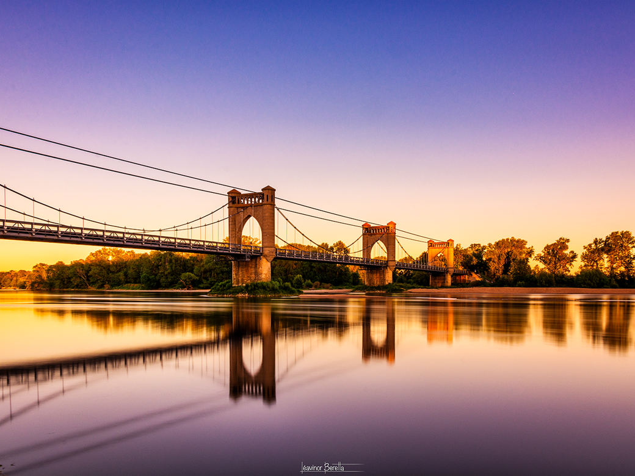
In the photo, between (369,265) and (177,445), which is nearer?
(177,445)

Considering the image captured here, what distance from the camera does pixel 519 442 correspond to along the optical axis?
4.94 metres

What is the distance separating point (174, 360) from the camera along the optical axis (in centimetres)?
1011

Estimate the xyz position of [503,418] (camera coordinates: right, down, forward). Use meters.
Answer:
(2.45, 2.38, 5.83)

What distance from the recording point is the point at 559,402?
6.59 meters

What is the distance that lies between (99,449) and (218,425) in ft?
4.39

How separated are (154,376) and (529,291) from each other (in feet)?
241

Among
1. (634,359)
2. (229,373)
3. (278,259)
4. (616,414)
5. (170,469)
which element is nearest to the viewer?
(170,469)

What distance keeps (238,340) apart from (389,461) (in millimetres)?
9185

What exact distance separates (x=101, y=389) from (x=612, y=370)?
31.9ft

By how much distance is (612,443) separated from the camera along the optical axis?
4.90 metres

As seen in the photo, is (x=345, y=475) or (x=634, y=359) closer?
(x=345, y=475)

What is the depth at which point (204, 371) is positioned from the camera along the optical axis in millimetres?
8785

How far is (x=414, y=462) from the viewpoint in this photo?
4.42 meters

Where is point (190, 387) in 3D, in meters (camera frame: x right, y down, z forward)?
(-2.16, 2.55, 7.60)

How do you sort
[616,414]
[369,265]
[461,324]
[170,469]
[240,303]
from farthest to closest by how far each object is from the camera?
[369,265]
[240,303]
[461,324]
[616,414]
[170,469]

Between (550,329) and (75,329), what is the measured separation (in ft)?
59.5

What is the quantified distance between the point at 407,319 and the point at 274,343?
33.5 ft

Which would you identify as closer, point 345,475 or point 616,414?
point 345,475

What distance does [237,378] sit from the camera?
8205mm

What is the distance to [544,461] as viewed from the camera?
441 centimetres

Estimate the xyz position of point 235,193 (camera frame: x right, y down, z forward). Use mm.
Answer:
(-10669, -5766, 58297)

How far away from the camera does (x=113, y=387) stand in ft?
25.0
